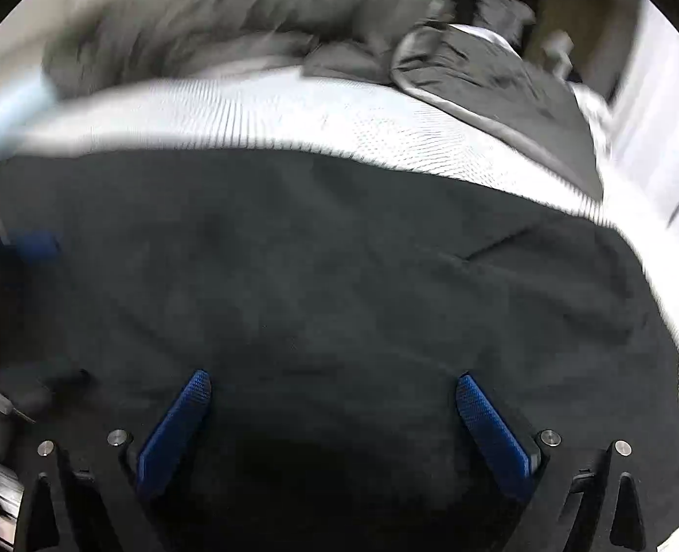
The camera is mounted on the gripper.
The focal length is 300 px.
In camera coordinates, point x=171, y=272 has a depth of 12.9 centimeters.
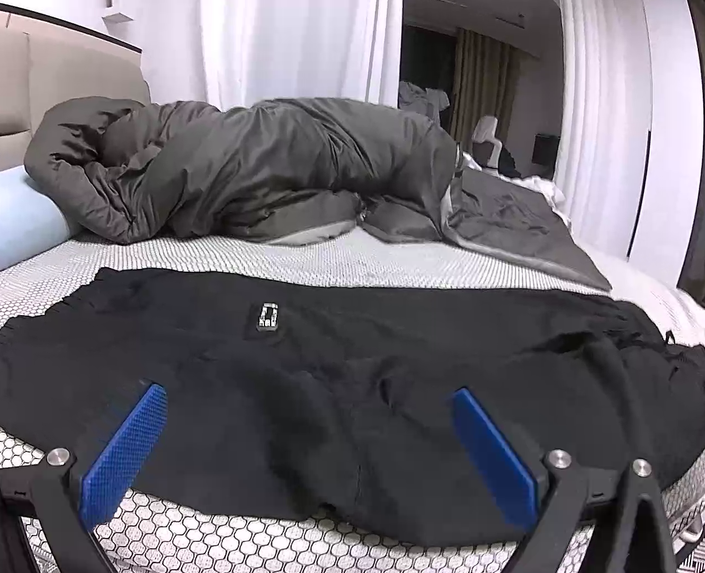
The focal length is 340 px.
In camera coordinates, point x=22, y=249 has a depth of 35.3 centimeters.
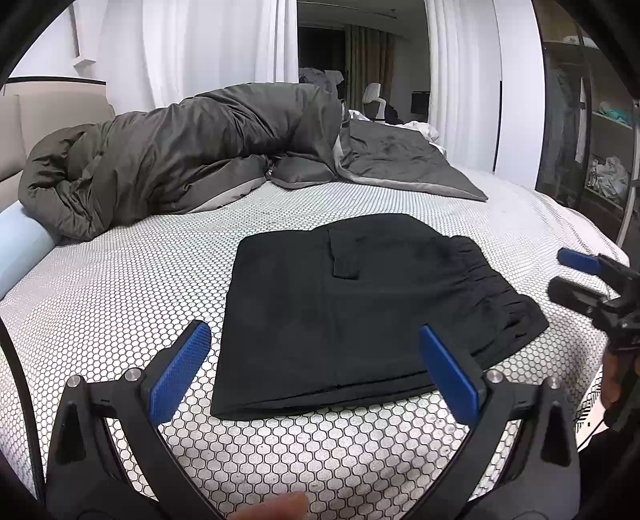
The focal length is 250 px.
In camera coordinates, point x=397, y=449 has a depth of 11.0 centimeters.
